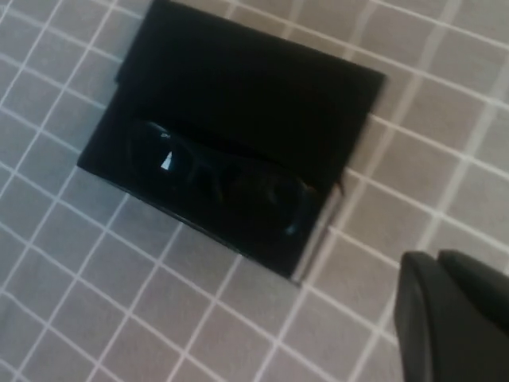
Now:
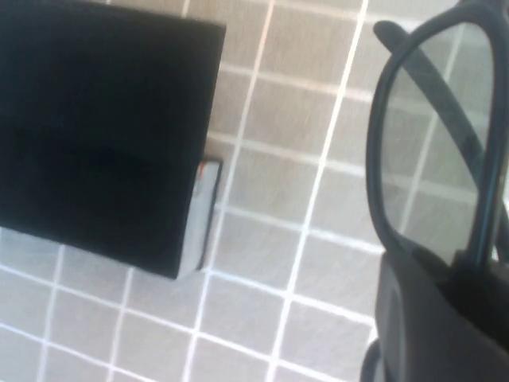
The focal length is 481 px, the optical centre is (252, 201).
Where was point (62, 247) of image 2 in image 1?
[178, 230]
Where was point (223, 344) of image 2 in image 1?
[301, 359]
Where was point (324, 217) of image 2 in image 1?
hidden
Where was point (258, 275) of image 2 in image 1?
[354, 302]
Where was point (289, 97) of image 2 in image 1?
[422, 154]
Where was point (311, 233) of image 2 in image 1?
hidden
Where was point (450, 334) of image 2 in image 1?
on the gripper
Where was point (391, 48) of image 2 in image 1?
out of view
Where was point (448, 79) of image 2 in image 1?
out of view
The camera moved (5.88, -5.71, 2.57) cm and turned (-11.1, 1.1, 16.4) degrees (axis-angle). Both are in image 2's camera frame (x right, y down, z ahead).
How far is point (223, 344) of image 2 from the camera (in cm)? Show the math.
In image 1: (301, 359)
Lens distortion: small
Corrected for the turn = (301, 359) rotated by (11.1, -1.1, -16.4) degrees = (318, 244)
Parallax in y = 244 - 344 = -100 px
Pixels from centre = 244 - 201 = 43 px
Depth = (focal length * move down - pixels from centre * move ahead) / parallax = (481 * (-5.71) - 43 * 2.57) / (-100) = (-2746.51 - 110.51) / (-100) = -2857.02 / (-100) = 28.6 cm
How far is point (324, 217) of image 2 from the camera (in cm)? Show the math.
In image 1: hidden, so can't triangulate
Estimated depth ≈ 26.3 cm
